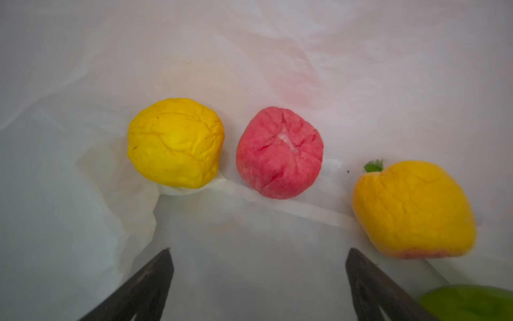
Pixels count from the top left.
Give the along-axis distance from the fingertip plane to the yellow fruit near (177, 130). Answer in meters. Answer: Roughly 0.063 m.
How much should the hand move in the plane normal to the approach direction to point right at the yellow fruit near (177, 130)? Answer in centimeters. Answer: 5.6 cm to the left, then 4.5 cm up.
